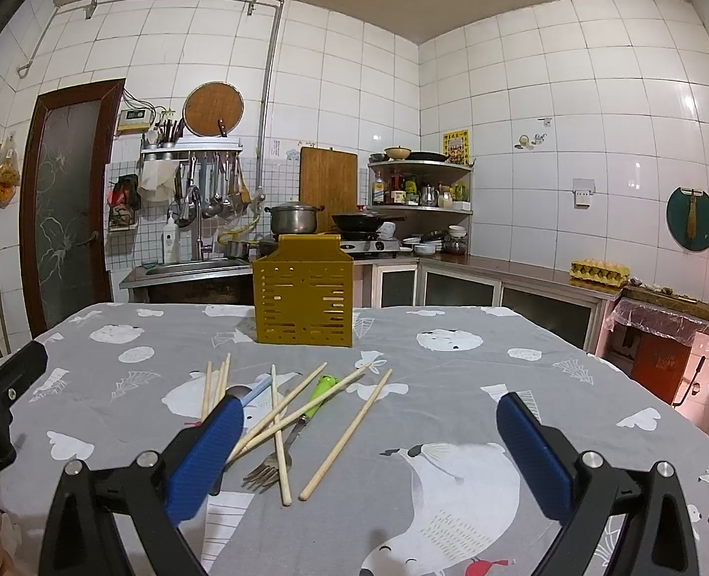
How far is the yellow slotted utensil holder seen at (x=303, y=293) from where the picture was taken? I need it in cm. In camera coordinates, the yellow slotted utensil holder seen at (x=303, y=293) has a depth of 45.4 cm.
How far is the table seen at (x=467, y=377) from where the picture was taken? I need it in cm. In camera coordinates, the table seen at (x=467, y=377) has a depth of 36.2 cm.
How far is the green handle seen at (x=319, y=389) from where the picture was taken? I need it in cm. In camera coordinates, the green handle seen at (x=319, y=389) has a depth of 32.3 cm.
How far is point (x=440, y=77) from where the picture was taken? I need it in cm. In camera coordinates, point (x=440, y=77) has a depth of 207.1 cm.
How far is point (x=278, y=109) from where the picture was taken? I need it in cm. In camera coordinates, point (x=278, y=109) has a depth of 169.5 cm.
How far is point (x=362, y=459) from where the picture was taken? I need it in cm. In camera coordinates, point (x=362, y=459) has a depth of 22.3 cm.
How far off is point (x=479, y=540) from whoever took this picture? I need it in cm. From the viewpoint of this photo, point (x=479, y=540) is 13.3 cm away.
